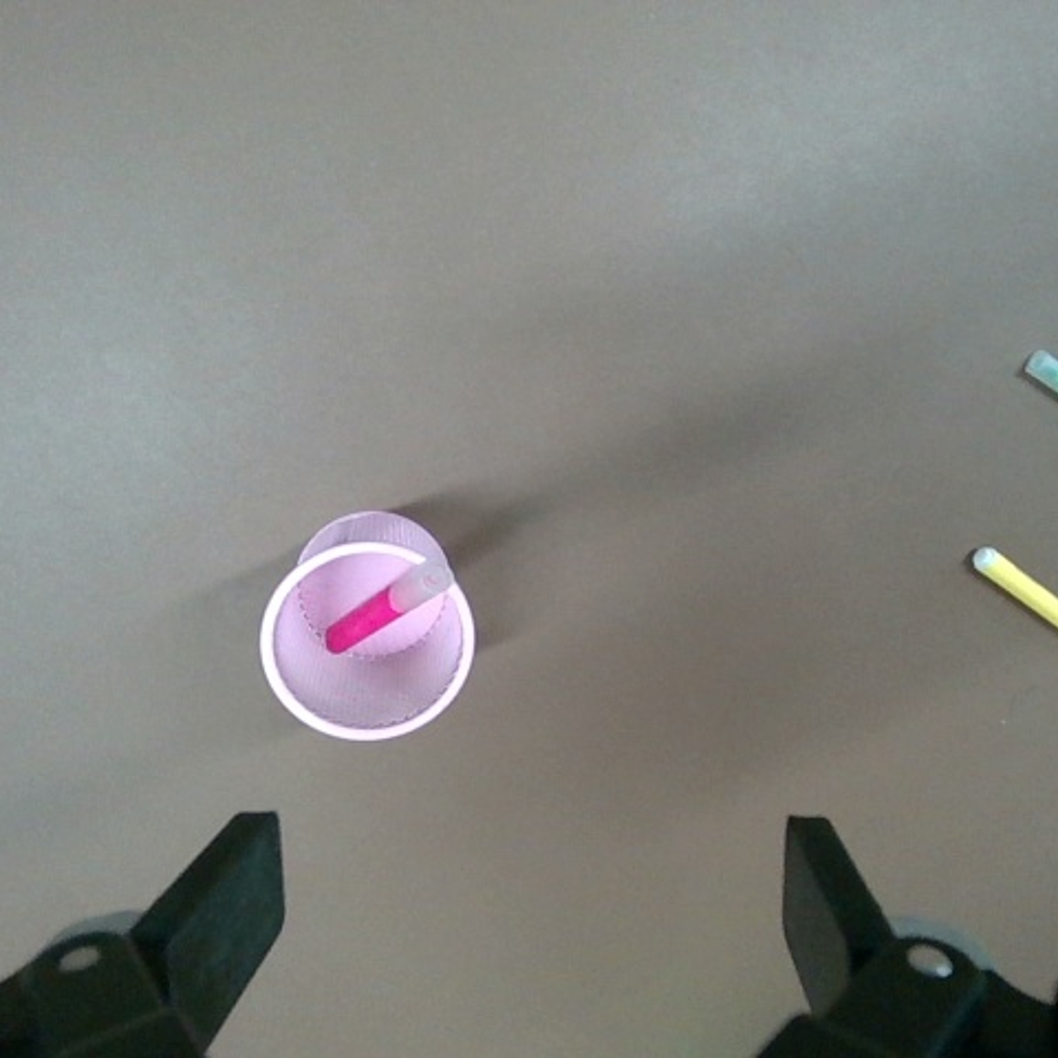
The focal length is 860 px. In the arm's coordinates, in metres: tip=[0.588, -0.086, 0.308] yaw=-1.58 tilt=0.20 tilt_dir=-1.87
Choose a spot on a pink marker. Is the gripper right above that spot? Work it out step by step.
Pink marker: pixel (422, 583)
Spot straight below the gripper: (467, 609)
Gap right in the picture ≈ -0.019 m
Gap up in the picture ≈ 0.016 m
Picture right, in the arm's axes = (cos(yaw), sin(yaw)) = (cos(-1.58), sin(-1.58)) = (-0.009, -1.000)
Picture up, in the arm's axes = (-sin(yaw), cos(yaw)) = (1.000, -0.009)
Move = gap right × picture right + gap up × picture up = -0.019 × (-0.009, -1.000) + 0.016 × (1.000, -0.009) = (0.016, 0.019) m
Target = tip + move = (0.588, -0.086) + (0.016, 0.019) = (0.604, -0.067) m
Distance to move = √(0.016² + 0.019²) = 0.025 m
Lined up (within 0.02 m)? 0.025 ≥ 0.02, so no
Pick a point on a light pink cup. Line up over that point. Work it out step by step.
Light pink cup: pixel (384, 688)
Spot straight below the gripper: (467, 609)
Gap right in the picture ≈ -0.040 m
Gap up in the picture ≈ -0.049 m
Picture right, in the arm's axes = (cos(yaw), sin(yaw)) = (cos(-1.58), sin(-1.58)) = (-0.009, -1.000)
Picture up, in the arm's axes = (-sin(yaw), cos(yaw)) = (1.000, -0.009)
Move = gap right × picture right + gap up × picture up = -0.040 × (-0.009, -1.000) + (-0.049) × (1.000, -0.009) = (-0.049, 0.040) m
Target = tip + move = (0.588, -0.086) + (-0.049, 0.040) = (0.539, -0.046) m
Distance to move = √((-0.049)² + 0.040²) = 0.063 m
Lined up already (within 0.02 m)? 0.063 ≥ 0.02, so no
